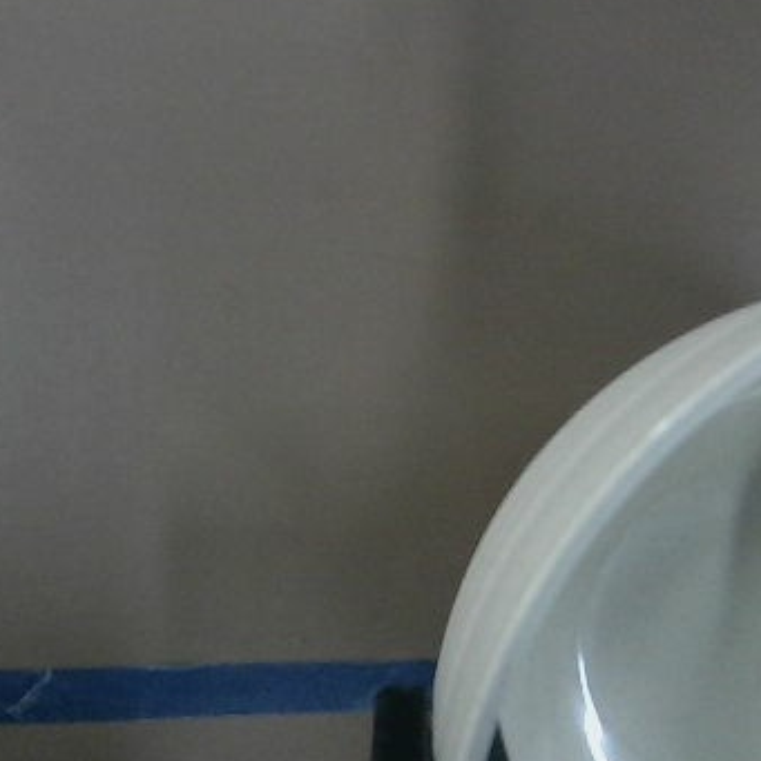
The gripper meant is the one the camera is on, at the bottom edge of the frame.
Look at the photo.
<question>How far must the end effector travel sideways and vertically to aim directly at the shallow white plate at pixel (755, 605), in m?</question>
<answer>The lateral and vertical move bringing the gripper in line with the shallow white plate is 0.066 m to the right and 0.010 m up.</answer>
